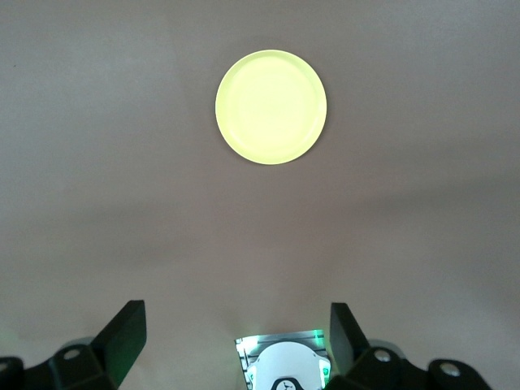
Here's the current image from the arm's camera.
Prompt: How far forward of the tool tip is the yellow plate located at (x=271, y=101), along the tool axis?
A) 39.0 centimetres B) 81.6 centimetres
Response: A

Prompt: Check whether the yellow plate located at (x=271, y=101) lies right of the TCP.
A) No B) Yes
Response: B

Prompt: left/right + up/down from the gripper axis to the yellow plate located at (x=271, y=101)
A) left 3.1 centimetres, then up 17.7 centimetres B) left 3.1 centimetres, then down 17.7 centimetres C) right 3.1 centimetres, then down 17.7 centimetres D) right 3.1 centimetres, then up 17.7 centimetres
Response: D

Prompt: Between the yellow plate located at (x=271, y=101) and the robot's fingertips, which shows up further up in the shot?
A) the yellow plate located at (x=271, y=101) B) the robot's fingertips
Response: A

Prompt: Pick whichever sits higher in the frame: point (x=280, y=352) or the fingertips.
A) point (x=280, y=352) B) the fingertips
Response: B

